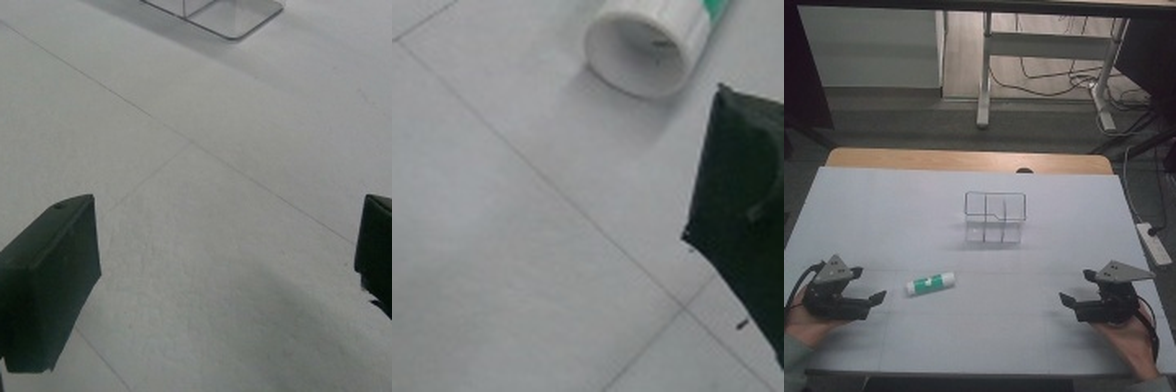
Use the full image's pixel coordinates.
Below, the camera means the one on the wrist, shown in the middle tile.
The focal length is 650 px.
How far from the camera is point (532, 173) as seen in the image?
149 millimetres

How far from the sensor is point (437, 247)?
0.135m

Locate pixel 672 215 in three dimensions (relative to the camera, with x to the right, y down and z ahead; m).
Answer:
(0.018, 0.004, 0.153)

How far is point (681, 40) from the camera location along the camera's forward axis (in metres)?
0.148

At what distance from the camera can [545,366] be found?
13.0 cm

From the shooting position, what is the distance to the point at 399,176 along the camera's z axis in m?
0.140

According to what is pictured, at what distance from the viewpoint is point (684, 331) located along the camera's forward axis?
141mm

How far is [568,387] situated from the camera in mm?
129

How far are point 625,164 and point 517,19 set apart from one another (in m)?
0.049

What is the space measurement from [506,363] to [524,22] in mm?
89

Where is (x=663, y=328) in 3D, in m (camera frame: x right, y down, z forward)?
(0.015, 0.027, 0.141)

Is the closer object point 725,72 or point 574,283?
point 574,283

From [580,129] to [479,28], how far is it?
3.8 cm

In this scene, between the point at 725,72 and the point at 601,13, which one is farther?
the point at 725,72

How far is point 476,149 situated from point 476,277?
0.103ft

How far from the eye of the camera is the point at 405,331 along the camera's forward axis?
125 millimetres

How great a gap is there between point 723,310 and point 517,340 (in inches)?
1.74

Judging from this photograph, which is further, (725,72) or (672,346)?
(725,72)

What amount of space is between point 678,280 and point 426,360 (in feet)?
0.186

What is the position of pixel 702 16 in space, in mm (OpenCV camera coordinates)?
(24, -40, 153)

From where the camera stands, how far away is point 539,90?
16.1cm
